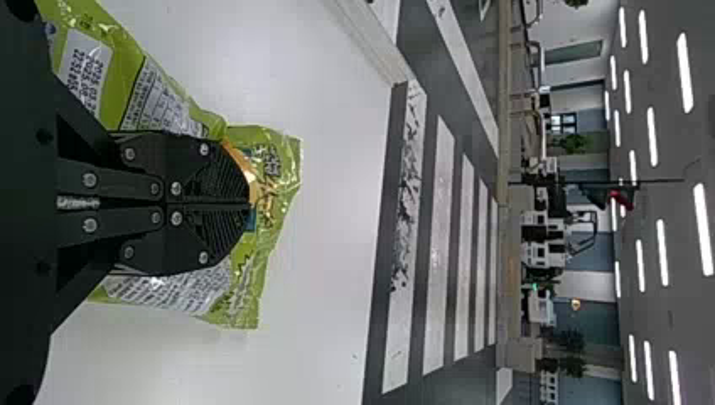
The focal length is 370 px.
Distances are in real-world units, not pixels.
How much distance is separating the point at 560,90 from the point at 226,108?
16.25 meters

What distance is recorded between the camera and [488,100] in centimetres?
565.0

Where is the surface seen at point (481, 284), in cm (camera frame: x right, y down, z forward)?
(156.4, 110.5, 484.0)

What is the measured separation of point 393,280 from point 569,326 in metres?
12.10

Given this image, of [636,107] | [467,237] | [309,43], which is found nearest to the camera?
[309,43]

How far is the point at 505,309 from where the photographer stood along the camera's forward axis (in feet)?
20.43

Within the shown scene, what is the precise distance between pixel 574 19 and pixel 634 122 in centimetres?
384.9

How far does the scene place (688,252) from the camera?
5.49 meters

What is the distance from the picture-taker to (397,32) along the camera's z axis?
101.95 inches

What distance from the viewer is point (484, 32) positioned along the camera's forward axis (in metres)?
5.52

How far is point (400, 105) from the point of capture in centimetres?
259.5

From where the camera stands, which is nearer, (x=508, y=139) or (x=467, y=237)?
(x=467, y=237)

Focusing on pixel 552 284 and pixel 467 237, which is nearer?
pixel 467 237

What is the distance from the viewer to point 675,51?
597.9 cm

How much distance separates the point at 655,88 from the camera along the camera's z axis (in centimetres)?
711.7

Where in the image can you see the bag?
(282, 166)

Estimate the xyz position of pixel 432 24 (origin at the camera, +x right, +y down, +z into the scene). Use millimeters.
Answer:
(626, -1596, 3296)

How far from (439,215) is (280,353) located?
3062 millimetres
